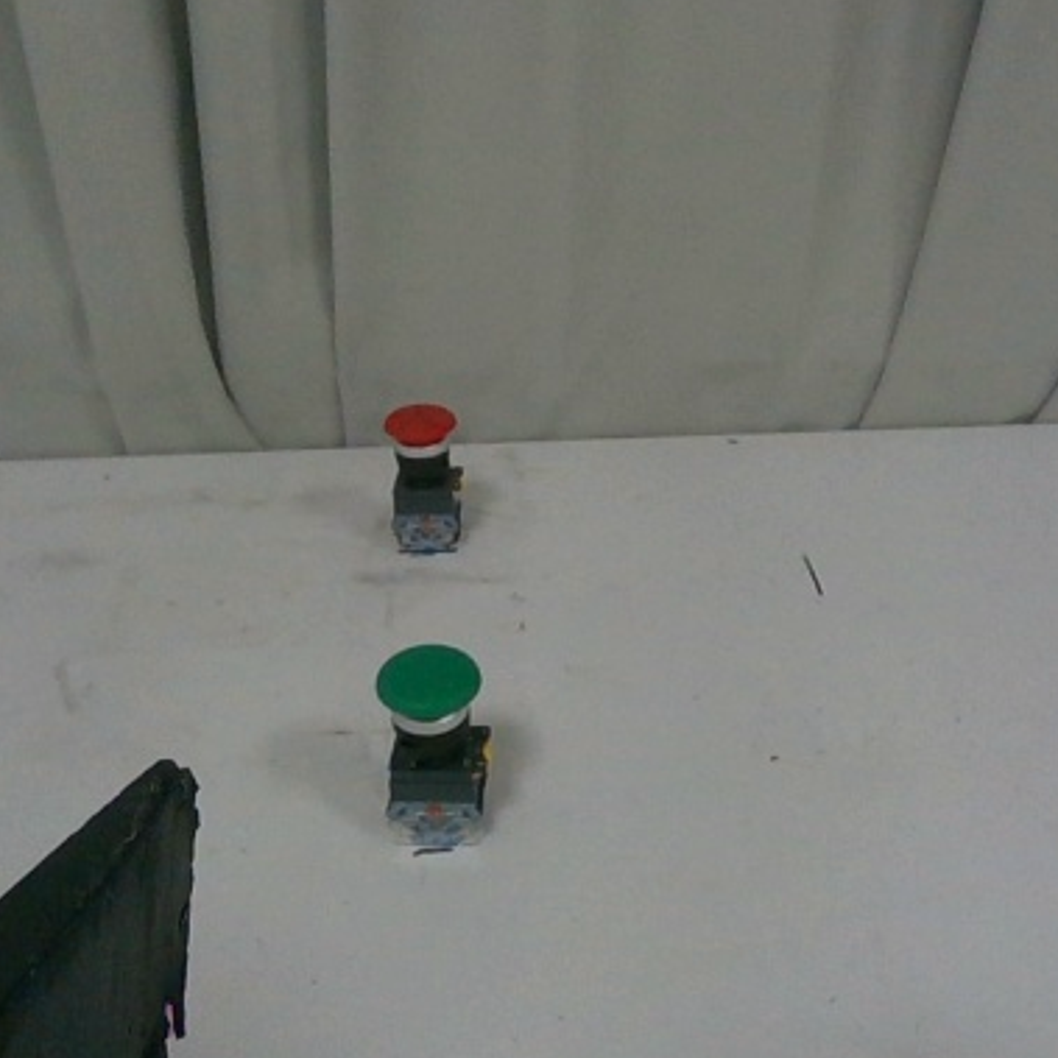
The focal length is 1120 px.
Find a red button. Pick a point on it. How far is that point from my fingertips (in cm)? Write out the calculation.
Where the fingertips would meet: at (603, 765), depth ≈ 10.0 cm
Red button: at (417, 425), depth ≈ 58.6 cm
Ahead = object depth - fingertip depth = 58.6 - 10.0 = 48.6 cm
Right of the fingertips ≈ -6.0 cm
Down from the fingertips ≈ -7.0 cm
Distance = √(ahead² + right² + down²) = √(48.6² + (-6.0)² + (-7.0)²) = 49.5 cm
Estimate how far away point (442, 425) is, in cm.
58.5
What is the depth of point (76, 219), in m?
0.61
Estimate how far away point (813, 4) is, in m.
0.57
